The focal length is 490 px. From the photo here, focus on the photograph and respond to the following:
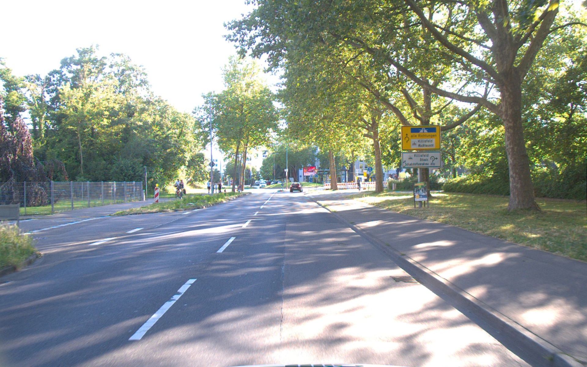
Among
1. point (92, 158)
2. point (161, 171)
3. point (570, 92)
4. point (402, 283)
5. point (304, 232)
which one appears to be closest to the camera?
point (402, 283)

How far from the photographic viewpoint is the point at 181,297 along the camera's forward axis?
20.9 feet

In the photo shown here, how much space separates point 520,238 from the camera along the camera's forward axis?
38.6 feet

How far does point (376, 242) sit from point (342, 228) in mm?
3731

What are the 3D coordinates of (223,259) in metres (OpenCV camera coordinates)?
(-1.44, 1.43, 9.43)

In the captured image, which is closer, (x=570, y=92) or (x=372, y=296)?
(x=372, y=296)

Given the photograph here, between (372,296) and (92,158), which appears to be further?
(92,158)

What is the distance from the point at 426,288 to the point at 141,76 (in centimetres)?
6688

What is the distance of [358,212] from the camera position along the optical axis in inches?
936

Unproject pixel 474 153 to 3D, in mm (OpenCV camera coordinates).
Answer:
(15738, -2253, 44113)

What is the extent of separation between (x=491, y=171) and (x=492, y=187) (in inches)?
124

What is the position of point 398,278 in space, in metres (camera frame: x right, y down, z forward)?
(1.63, 1.52, 8.05)

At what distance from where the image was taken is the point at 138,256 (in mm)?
10186

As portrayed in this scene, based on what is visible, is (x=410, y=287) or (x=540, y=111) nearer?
(x=410, y=287)

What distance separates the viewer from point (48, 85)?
6067cm

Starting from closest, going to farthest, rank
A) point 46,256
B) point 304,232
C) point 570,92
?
1. point 46,256
2. point 304,232
3. point 570,92

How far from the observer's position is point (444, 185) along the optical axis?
158 feet

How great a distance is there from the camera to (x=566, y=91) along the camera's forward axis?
2794 cm

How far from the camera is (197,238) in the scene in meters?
13.4

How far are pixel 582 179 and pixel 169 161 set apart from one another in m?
53.8

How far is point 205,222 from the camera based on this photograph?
1929cm

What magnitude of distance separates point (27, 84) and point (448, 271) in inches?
2220

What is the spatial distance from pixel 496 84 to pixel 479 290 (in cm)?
1510
